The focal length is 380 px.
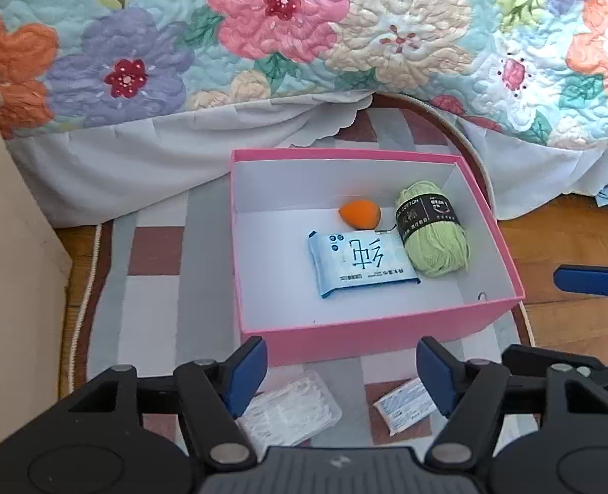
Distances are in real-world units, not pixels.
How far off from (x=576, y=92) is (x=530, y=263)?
0.272 m

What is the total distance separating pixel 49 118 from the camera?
0.308m

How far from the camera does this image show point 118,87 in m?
0.336

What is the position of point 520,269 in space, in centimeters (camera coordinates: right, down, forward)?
(32.4, 3.3, 49.9)

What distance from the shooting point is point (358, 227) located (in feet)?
1.538

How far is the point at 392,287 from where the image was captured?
1.452ft

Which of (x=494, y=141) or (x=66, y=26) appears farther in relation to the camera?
(x=494, y=141)

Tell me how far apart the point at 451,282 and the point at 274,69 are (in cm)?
34.4

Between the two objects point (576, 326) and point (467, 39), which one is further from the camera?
point (576, 326)

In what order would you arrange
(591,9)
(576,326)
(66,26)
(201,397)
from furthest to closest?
(576,326)
(591,9)
(66,26)
(201,397)

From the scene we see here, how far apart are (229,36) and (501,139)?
367mm

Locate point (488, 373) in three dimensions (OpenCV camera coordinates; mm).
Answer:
(52, 36, 95)

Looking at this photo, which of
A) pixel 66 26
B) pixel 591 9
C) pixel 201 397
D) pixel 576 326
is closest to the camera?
pixel 201 397

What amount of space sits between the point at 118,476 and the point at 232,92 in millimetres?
437

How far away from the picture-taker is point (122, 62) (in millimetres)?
318

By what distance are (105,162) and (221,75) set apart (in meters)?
0.166

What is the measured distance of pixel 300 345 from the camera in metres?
0.324

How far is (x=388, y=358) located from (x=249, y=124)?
327 millimetres

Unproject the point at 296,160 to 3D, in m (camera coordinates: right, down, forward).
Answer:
(-0.009, -0.096, 0.411)

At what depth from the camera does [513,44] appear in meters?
0.347

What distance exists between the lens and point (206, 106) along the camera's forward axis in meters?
0.417

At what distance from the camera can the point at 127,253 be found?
425mm
